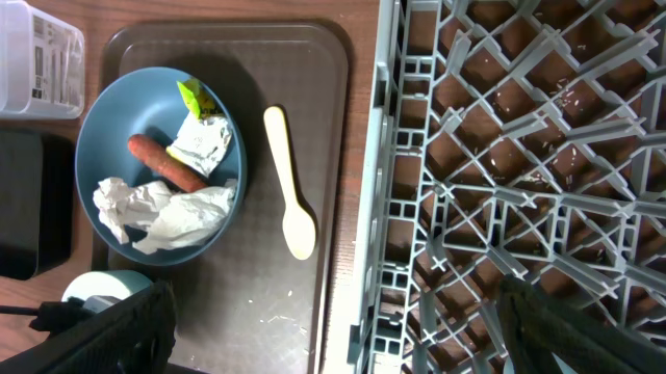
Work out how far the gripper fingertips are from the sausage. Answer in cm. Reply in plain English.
About 34.8 cm from the sausage.
